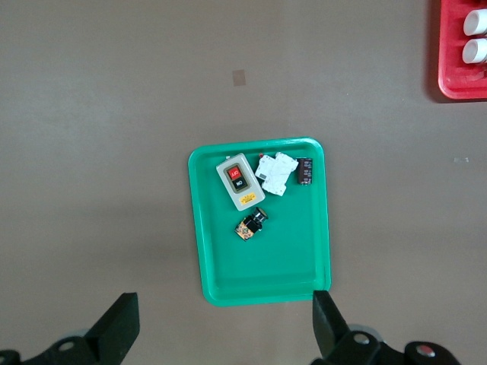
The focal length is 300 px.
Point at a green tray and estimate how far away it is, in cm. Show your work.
Position in the image: (281, 264)
Edge pixels: (254, 141), (268, 302)
Span in the image = √((268 − 254)² + (302 − 141)²) = 162 px
Physical span ≈ 33.2 cm
Distance = focal length × physical span ÷ span in the image = 300 × 33.2 ÷ 162 = 61.5 cm
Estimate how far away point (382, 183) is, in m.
0.605
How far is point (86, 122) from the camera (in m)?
0.594
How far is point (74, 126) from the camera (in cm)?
59.5
